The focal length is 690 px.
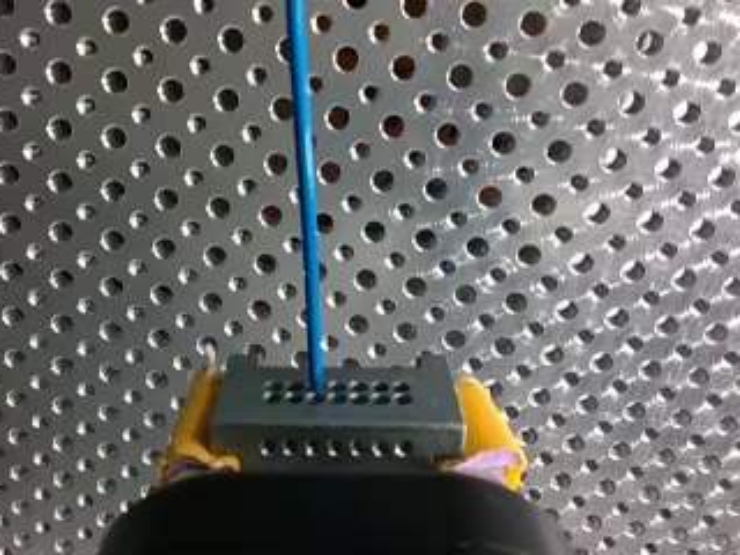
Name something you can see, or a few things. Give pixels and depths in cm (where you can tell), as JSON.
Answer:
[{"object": "blue cable", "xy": [304, 174]}, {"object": "grey connector", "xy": [338, 410], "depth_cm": 11.6}]

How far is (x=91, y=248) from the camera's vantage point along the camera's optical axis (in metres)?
0.269

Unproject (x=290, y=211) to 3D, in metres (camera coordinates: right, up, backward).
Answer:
(-0.030, 0.025, -0.265)

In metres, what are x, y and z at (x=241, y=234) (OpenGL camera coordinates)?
(-0.051, 0.017, -0.272)

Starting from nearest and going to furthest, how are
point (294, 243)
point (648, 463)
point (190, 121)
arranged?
1. point (190, 121)
2. point (294, 243)
3. point (648, 463)

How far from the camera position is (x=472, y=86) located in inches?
9.78

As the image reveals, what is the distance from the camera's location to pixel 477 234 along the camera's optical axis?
0.269 m

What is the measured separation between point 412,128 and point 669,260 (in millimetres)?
111

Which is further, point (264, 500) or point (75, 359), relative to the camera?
point (75, 359)

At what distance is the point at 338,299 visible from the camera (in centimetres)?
28.2

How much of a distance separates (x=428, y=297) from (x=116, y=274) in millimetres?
125

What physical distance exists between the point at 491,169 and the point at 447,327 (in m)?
0.065

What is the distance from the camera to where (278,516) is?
7.6 centimetres

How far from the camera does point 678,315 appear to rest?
282mm

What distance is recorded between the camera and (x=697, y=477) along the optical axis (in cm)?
31.1

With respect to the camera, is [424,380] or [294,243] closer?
[424,380]

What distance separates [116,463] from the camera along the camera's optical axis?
1.011 feet

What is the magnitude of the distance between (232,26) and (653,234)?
6.74 inches
